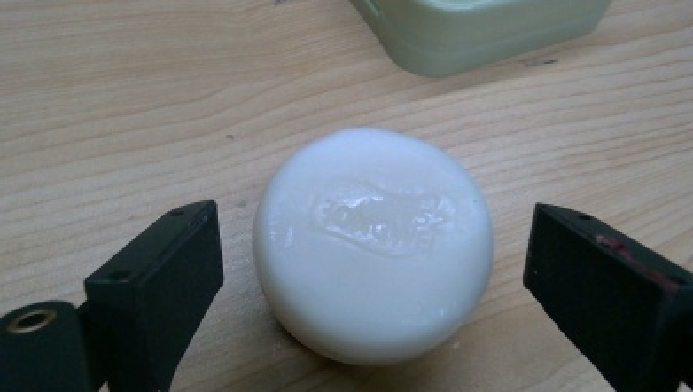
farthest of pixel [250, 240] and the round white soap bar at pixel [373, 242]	Pixel [250, 240].
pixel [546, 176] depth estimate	15.4 cm.
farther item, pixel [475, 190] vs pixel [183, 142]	Pixel [183, 142].
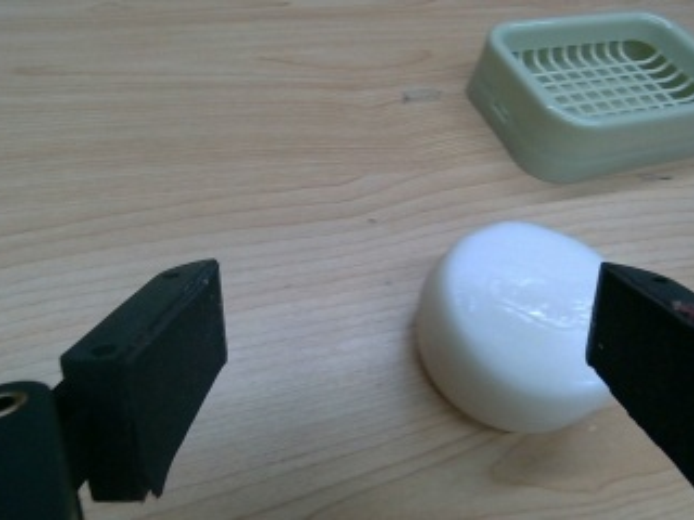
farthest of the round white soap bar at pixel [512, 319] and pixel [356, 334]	Pixel [356, 334].
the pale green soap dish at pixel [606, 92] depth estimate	24.0 cm.
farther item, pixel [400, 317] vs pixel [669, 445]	Pixel [400, 317].
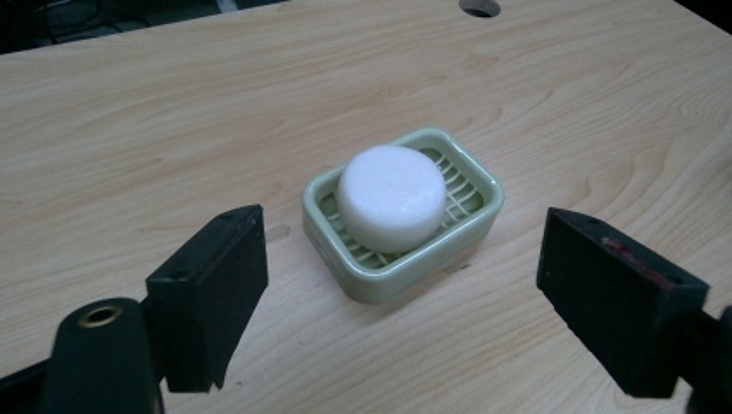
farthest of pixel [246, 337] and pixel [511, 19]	Pixel [511, 19].
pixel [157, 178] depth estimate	27.3 cm.
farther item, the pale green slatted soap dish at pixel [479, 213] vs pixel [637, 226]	Pixel [637, 226].
